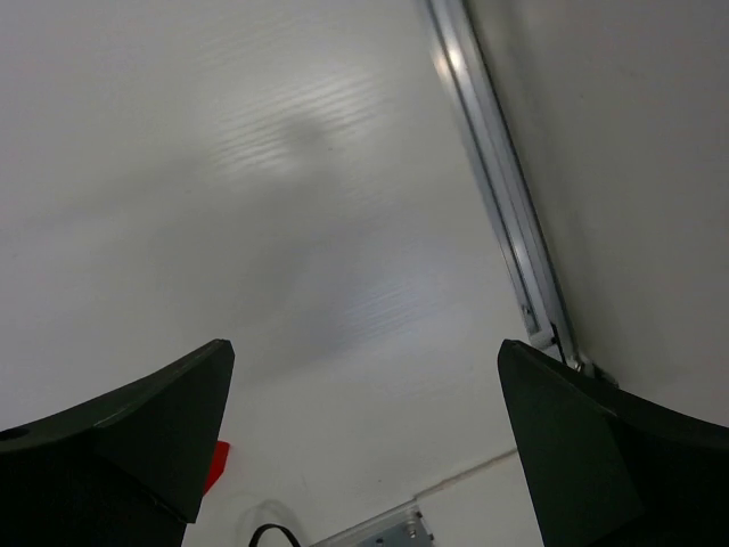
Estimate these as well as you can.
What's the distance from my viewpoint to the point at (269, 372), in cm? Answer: Around 34 centimeters.
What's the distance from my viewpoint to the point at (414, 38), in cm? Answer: Around 28 centimeters.
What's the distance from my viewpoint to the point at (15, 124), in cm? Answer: Around 26 centimeters.
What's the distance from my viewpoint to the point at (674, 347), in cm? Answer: Around 27 centimeters.
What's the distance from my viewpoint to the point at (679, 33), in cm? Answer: Around 17 centimeters.
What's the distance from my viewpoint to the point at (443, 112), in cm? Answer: Around 30 centimeters.
